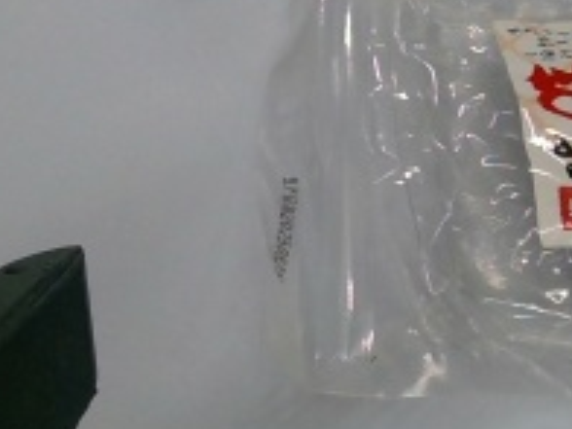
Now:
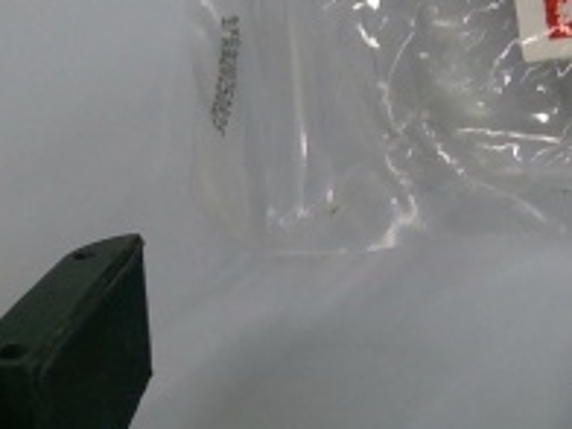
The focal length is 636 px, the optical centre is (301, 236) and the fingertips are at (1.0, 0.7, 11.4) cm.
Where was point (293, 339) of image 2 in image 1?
out of view
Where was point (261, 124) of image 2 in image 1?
[313, 272]
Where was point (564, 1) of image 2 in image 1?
out of view
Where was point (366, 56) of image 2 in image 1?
[409, 227]
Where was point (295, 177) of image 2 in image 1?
[341, 324]
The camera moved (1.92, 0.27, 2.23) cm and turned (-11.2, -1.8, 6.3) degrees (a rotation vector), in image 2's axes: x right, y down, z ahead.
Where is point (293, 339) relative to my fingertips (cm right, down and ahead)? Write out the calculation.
Match in image 1: out of view, so can't triangulate
Depth by eye ≈ 14.1 cm
Right of the camera = (x - centre x) * depth / focal length = (293 - 301) * 14.1 / 636 = -0.2 cm
Down from the camera = (y - centre y) * depth / focal length = (339 - 236) * 14.1 / 636 = 2.3 cm
Offset = (right, down, depth) - fingertips = (-0.2, 2.3, 14.1) - (1.0, 0.7, 11.4) = (-1.2, 1.6, 2.7) cm
Between the fingers? no
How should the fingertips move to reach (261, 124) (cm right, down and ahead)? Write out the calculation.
Match in image 1: (313, 272)
Lens distortion: small
Corrected for the turn = (313, 272) rotated by (11.2, 1.8, -6.3) degrees = (330, 145)
Parallax in x = 330 - 261 = 69 px
Pixels from centre = 330 - 301 = 29 px
Depth = (focal length * move right - pixels from centre * move ahead) / parallax = (636 * 1.92 - 29 * 2.23) / 69 = (1221.12 - 64.67) / 69 = 1156.45 / 69 = 16.8 cm
Right of the camera = (x - centre x) * depth / focal length = (261 - 301) * 16.8 / 636 = -1.1 cm
Down from the camera = (y - centre y) * depth / focal length = (124 - 236) * 16.8 / 636 = -3.0 cm
Offset = (right, down, depth) - fingertips = (-1.1, -3.0, 16.8) - (1.0, 0.7, 11.4) = (-2.1, -3.7, 5.4) cm
Between the fingers? no
